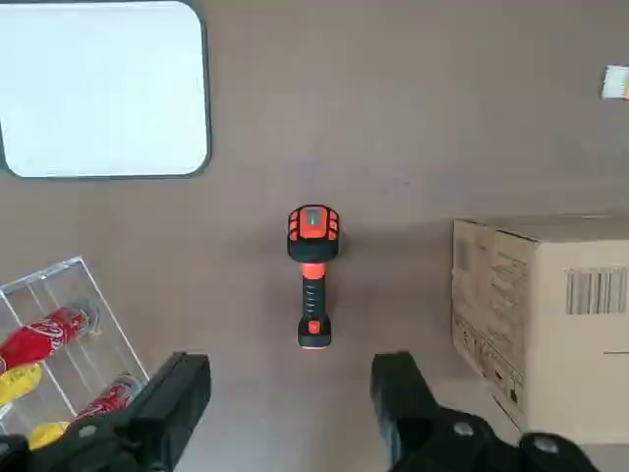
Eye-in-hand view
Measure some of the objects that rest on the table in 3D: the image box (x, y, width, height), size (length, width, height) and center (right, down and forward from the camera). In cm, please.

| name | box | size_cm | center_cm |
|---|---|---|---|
| orange black flashlight | [287, 206, 53, 142] | [19.2, 6.6, 9.9] | [-0.1, 5.6, 53.5] |

